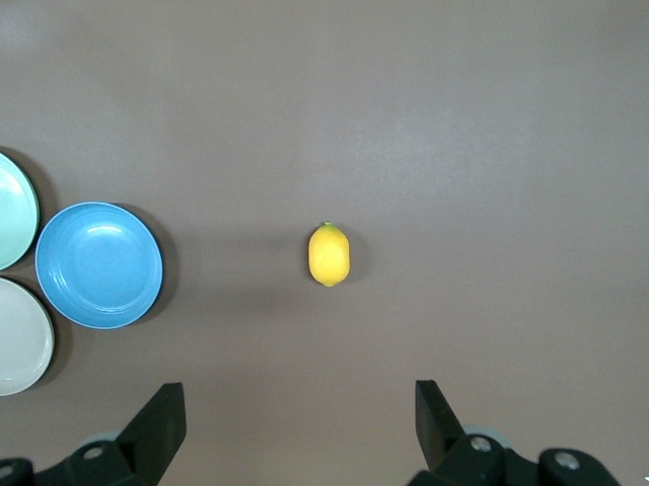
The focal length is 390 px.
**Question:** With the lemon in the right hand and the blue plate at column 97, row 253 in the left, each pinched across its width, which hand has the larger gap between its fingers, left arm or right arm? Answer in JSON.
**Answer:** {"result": "left arm"}

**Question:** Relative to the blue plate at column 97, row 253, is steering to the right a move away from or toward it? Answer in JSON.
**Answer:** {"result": "away from"}

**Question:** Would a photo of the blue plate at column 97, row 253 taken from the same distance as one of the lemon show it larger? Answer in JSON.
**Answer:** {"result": "yes"}

